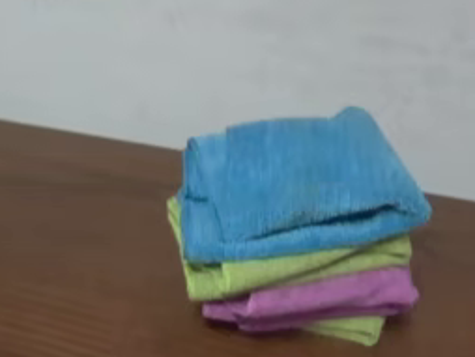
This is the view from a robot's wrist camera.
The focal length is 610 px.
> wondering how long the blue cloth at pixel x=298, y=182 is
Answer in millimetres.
156 mm
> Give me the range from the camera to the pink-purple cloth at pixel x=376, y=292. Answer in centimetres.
43.4 cm
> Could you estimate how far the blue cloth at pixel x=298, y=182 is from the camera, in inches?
16.5 in
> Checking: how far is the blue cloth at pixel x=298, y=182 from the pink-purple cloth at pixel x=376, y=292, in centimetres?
9.8 cm
